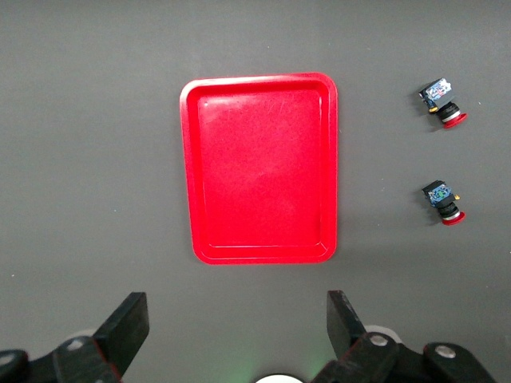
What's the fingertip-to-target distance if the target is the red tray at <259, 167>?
0.416 m
